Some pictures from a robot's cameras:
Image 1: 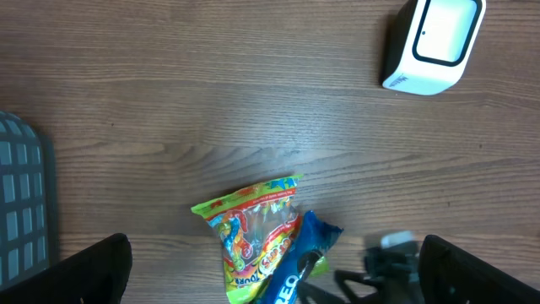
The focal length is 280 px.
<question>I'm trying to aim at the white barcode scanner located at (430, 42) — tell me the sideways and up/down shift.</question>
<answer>Move the gripper 7.9 inches right and 1.8 inches up.</answer>
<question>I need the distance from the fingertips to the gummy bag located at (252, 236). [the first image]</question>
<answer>Something like 9.7 inches.</answer>
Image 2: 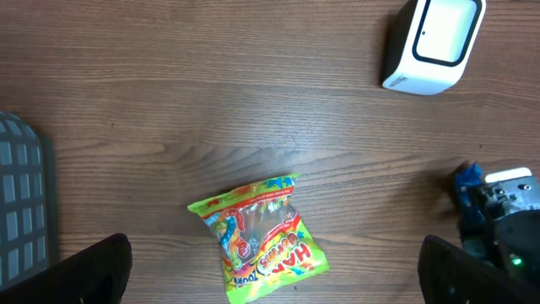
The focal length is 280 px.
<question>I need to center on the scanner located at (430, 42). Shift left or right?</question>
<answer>Right.</answer>
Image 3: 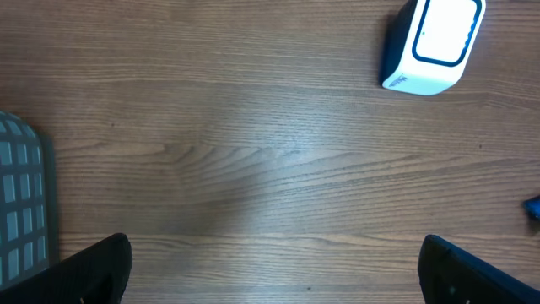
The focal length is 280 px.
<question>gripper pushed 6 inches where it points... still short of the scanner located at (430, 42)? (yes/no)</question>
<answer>yes</answer>
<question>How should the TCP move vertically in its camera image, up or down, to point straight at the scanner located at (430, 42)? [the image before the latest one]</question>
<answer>Looks like up.</answer>
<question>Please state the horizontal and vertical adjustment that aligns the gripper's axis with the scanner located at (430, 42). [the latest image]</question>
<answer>7.9 inches right and 1.8 inches up, then it's aligned.</answer>
